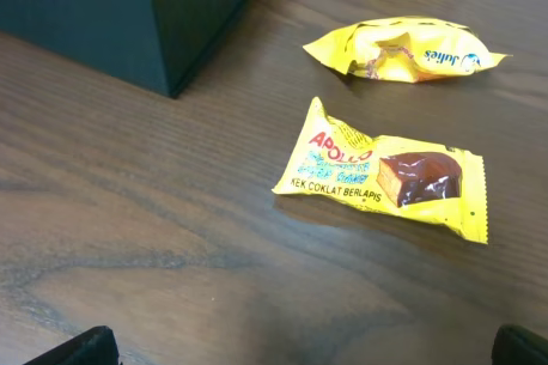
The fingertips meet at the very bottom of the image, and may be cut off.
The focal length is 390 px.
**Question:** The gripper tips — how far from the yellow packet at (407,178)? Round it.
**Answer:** 0.13 m.

